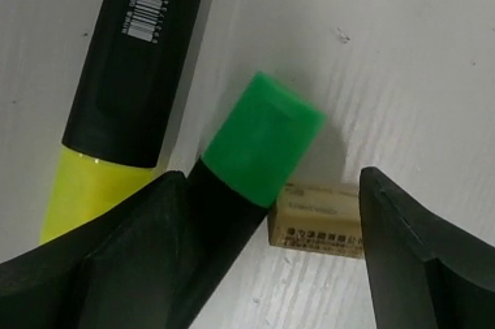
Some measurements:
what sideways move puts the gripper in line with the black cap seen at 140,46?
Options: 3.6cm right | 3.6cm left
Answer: 3.6cm left
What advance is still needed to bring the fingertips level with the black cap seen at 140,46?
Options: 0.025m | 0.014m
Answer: 0.025m
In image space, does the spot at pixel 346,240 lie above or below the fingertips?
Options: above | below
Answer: below
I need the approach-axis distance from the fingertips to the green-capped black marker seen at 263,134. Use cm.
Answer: 1.0cm
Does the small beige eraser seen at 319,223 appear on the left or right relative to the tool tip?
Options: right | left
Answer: right
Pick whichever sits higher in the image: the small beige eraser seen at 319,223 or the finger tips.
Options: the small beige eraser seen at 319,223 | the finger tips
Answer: the finger tips
